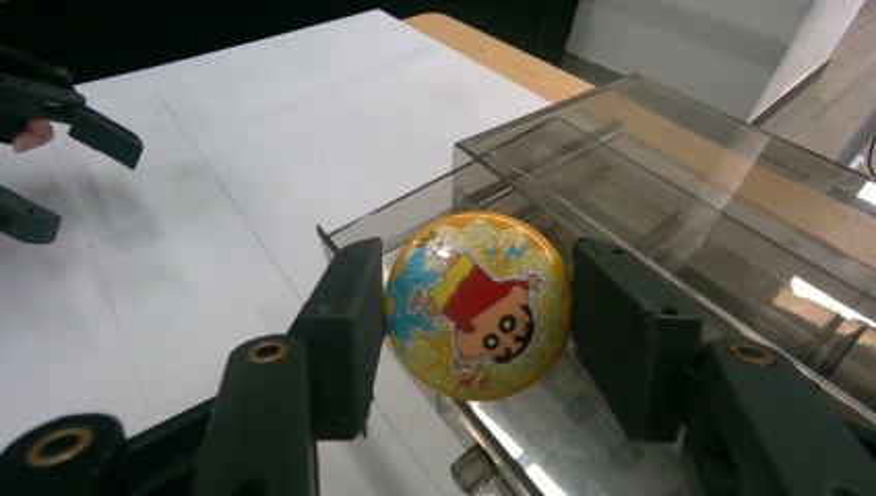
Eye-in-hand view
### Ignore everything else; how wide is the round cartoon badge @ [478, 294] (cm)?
3.7

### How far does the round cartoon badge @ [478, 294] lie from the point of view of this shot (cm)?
8.6

